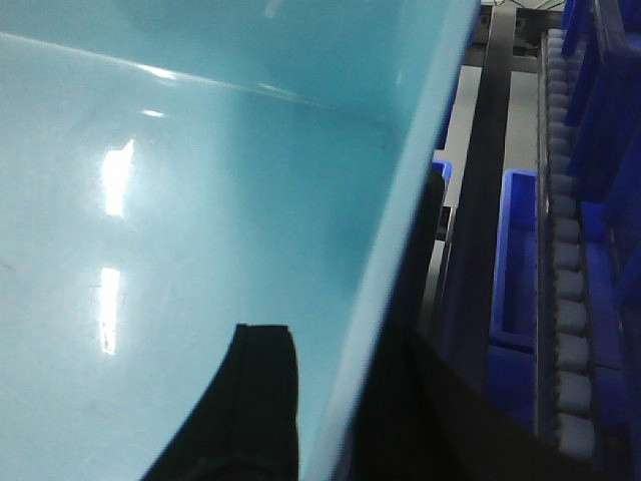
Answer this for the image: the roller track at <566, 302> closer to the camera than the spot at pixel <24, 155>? No.
